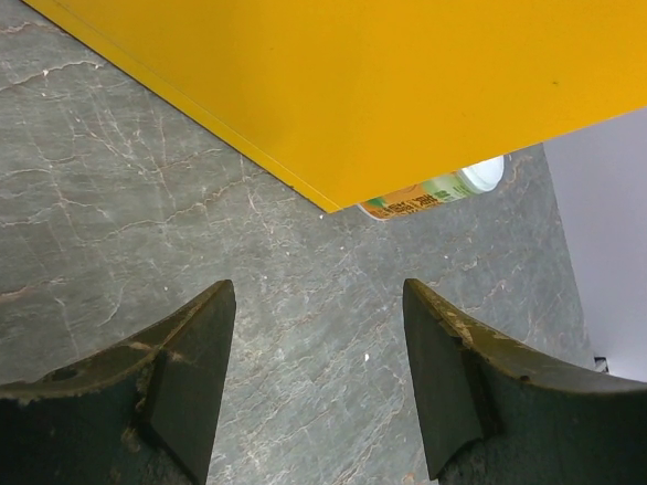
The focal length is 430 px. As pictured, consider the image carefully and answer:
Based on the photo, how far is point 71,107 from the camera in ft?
0.590

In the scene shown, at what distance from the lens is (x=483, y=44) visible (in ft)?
0.511

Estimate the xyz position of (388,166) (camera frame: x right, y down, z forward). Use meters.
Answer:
(0.034, -0.040, 0.228)

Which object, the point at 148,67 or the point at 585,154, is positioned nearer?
the point at 148,67

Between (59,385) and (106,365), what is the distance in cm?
1.3

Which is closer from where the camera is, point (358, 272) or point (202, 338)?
point (202, 338)

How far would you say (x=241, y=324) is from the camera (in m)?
0.220

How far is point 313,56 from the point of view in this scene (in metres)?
0.174

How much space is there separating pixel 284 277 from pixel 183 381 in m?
0.155

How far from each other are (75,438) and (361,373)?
240 mm

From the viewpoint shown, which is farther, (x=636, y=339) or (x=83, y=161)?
(x=636, y=339)

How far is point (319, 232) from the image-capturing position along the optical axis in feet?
0.907

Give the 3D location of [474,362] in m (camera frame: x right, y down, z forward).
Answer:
(0.029, 0.023, 0.082)

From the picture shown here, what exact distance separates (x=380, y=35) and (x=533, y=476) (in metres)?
0.148

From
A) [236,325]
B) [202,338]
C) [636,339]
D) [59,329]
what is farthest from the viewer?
[636,339]

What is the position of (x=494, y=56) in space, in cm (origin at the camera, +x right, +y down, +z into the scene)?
(6.4, -7.0, 16.0)

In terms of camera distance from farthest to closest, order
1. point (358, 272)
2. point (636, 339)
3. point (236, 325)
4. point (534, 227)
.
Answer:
point (636, 339), point (534, 227), point (358, 272), point (236, 325)

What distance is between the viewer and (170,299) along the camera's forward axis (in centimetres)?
19.6

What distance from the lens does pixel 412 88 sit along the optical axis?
0.590ft

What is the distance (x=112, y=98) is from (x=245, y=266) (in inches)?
4.03

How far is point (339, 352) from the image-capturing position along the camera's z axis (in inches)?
10.53

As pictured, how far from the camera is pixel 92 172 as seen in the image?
0.593ft

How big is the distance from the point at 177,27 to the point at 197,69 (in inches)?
0.83
